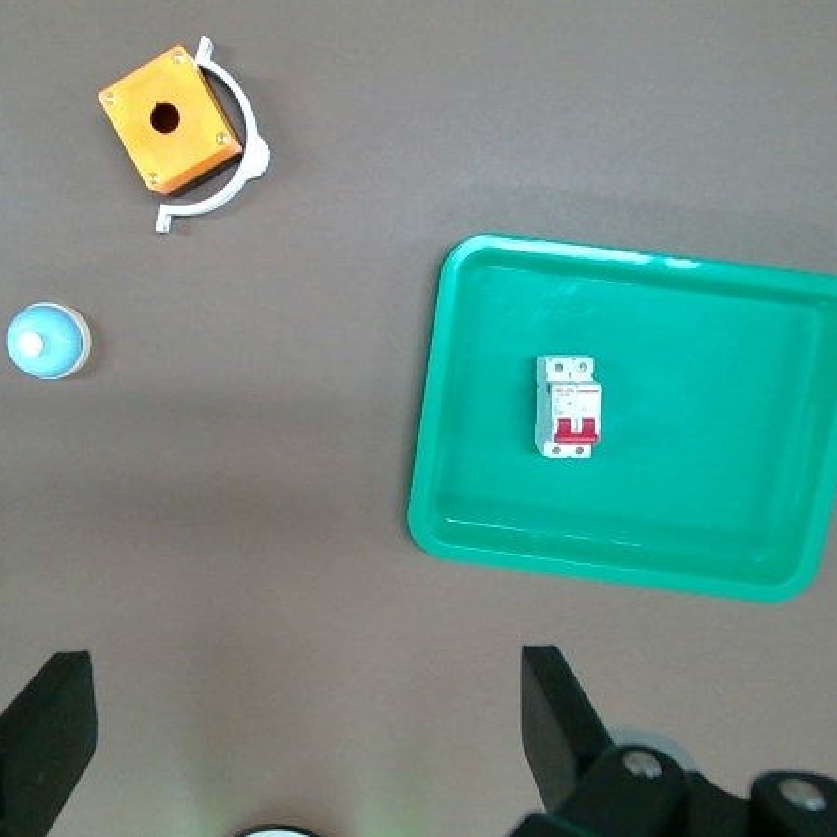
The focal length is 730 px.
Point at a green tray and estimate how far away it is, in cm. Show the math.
Location: (689, 318)
Edges: (619, 582), (662, 256)
Size in the image = sqrt((662 - 619)^2 + (582 - 256)^2) = 329 px
Actual size ≈ 26.1 cm
Depth = focal length * actual size / size in the image = 730 * 26.1 / 329 = 57.9 cm
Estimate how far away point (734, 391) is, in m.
0.585
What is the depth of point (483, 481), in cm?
61.0
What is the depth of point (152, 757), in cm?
67.1
